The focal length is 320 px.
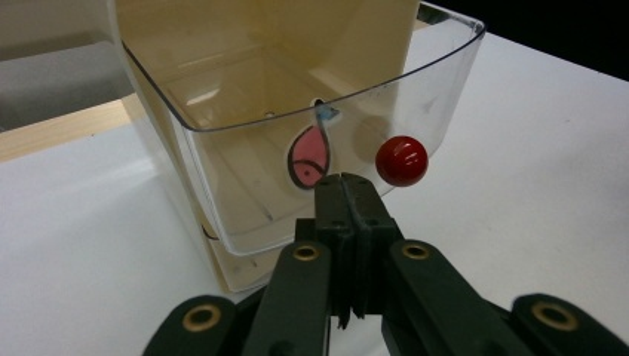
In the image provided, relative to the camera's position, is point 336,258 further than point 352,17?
No

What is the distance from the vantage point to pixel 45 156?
1.009 ft

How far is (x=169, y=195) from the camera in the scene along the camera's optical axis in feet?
0.890

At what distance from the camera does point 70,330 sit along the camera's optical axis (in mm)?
196

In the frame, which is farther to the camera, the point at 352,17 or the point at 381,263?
the point at 352,17

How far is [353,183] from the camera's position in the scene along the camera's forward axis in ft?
0.340

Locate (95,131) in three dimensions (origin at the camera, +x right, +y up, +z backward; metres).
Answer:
(-0.249, 0.054, -0.364)

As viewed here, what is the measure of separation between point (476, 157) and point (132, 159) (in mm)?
336

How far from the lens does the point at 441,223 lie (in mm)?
260

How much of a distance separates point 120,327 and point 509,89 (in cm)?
47.6

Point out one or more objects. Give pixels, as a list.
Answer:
- clear drawer [245,171]

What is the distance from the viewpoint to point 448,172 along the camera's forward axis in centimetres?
30.2

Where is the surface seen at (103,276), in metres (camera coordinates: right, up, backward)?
(-0.147, -0.068, -0.222)

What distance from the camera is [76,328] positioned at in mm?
196

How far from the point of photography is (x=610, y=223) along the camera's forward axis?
0.857 ft

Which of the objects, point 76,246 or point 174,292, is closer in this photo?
point 174,292

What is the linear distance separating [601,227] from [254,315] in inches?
12.27

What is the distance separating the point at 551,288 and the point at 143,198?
1.050 ft
